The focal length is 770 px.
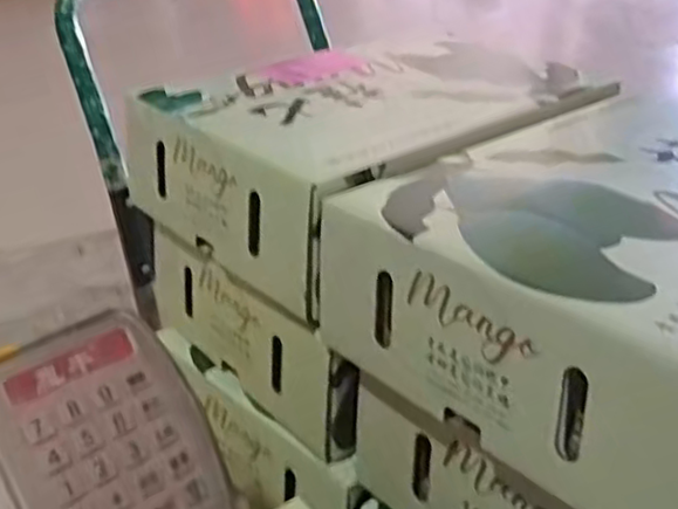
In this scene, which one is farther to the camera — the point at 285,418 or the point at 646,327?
the point at 285,418

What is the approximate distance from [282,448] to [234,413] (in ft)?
0.234

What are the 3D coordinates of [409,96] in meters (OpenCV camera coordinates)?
(0.068, -0.153, 0.732)

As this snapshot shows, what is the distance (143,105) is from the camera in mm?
703

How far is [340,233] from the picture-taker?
538 mm

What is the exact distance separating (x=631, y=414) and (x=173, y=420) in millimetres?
282

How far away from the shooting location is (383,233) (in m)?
0.503

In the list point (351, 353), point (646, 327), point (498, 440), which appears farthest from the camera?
point (351, 353)

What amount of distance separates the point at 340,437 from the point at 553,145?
295 mm

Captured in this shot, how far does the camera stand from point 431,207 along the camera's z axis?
0.530 m

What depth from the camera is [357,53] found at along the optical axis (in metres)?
0.853

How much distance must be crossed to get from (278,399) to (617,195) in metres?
0.333

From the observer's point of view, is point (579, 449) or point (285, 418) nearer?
point (579, 449)

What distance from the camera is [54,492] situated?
47.2cm

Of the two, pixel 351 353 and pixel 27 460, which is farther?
pixel 351 353

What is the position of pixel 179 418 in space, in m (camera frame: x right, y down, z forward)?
(-0.104, 0.105, 0.523)

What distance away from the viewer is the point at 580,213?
523mm

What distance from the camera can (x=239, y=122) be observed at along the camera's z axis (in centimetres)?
64.9

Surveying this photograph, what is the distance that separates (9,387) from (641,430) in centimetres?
36.0

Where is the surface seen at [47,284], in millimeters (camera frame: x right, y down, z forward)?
(-616, 60, 1658)

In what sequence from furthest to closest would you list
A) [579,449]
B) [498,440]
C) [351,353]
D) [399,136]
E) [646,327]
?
[399,136] > [351,353] > [498,440] > [579,449] > [646,327]

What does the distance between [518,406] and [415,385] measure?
0.085m

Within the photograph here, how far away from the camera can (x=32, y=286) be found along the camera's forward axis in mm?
1650
